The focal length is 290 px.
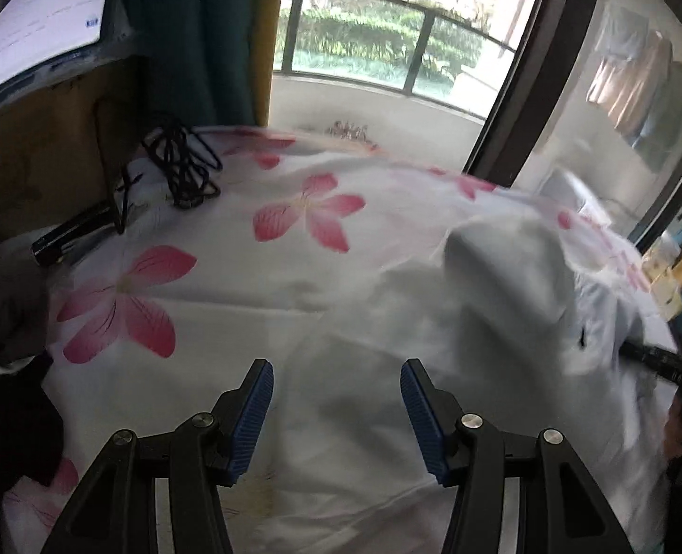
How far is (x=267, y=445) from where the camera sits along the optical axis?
0.12 m

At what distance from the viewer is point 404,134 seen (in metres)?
1.63

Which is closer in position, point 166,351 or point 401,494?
point 401,494

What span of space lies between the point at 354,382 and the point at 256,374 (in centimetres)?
6.0

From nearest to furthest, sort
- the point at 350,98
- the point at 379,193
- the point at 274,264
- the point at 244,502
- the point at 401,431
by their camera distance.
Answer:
1. the point at 244,502
2. the point at 401,431
3. the point at 274,264
4. the point at 379,193
5. the point at 350,98

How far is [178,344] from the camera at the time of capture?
0.458ft

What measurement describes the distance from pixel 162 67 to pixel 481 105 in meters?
2.08

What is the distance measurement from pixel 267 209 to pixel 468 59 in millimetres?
1942

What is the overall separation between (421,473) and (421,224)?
204 millimetres

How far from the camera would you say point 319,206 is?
23.8cm

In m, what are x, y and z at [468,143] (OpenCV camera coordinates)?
(0.858, -0.907, 1.674)

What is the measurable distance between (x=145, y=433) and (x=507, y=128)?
0.54 metres

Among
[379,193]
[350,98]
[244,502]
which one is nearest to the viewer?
[244,502]

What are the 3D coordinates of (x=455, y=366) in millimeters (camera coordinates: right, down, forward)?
(65, 50, 151)

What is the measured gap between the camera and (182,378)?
12.9 cm

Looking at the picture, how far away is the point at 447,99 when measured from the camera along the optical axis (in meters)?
1.57

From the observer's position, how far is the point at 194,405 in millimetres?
122

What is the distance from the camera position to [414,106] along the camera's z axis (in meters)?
1.48

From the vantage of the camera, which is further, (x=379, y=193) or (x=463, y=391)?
(x=379, y=193)

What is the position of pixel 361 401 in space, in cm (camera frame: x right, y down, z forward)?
(1.1, 6.3, 13.7)

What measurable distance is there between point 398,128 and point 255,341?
1772mm

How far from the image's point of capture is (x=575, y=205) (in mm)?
1511

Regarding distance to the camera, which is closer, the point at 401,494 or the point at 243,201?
the point at 401,494
